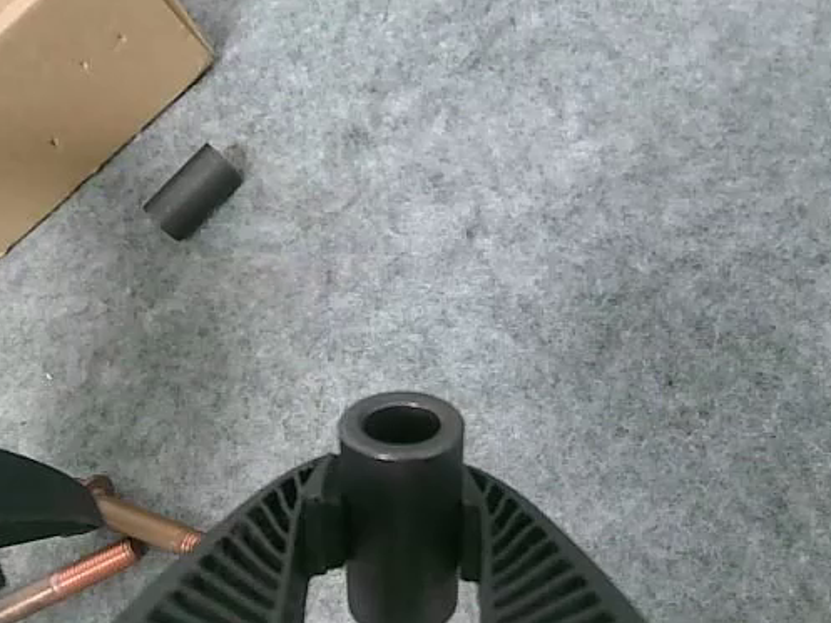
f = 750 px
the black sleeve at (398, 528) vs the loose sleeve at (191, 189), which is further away loose sleeve
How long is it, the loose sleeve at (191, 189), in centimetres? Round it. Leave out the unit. 4
